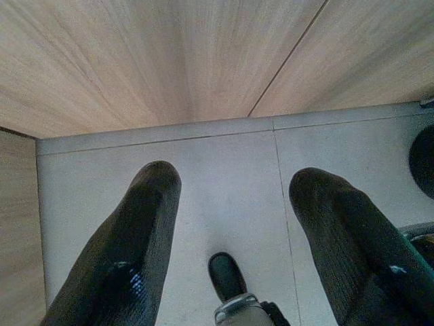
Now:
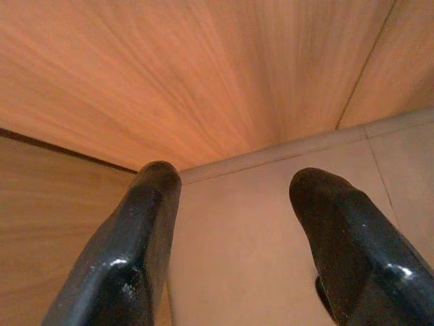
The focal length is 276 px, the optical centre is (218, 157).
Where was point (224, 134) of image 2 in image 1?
[128, 104]
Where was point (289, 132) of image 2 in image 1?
[201, 112]
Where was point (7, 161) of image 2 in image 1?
out of view
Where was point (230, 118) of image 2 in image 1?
[136, 88]
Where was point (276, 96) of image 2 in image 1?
[191, 74]
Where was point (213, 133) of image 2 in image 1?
[113, 101]
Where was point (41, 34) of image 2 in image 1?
out of view
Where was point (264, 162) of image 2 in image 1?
[171, 139]
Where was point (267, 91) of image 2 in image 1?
[181, 66]
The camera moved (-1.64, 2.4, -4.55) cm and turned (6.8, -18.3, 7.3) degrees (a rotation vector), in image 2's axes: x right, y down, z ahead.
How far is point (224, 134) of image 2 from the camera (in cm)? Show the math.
Match in image 1: (128, 104)
Lens distortion: small
Corrected for the turn = (128, 104) rotated by (-6.8, 18.3, -7.3) degrees = (216, 145)
Shift in y = 145 - 134 = 11 px
Pixels from centre = 145 - 157 = -12 px
Depth = (focal length * move down - pixels from centre * move ahead) / shift = (276 * 2.4 - (-12) * (-4.55)) / 11 = (662.4 - 54.6) / 11 = 607.8 / 11 = 55.3 cm
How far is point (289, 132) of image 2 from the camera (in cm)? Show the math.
Match in image 1: (201, 112)
Lens distortion: small
Corrected for the turn = (201, 112) rotated by (-6.8, 18.3, -7.3) degrees = (287, 141)
Shift in y = 141 - 132 = 9 px, too small to triangulate
Estimated depth ≈ 60.6 cm
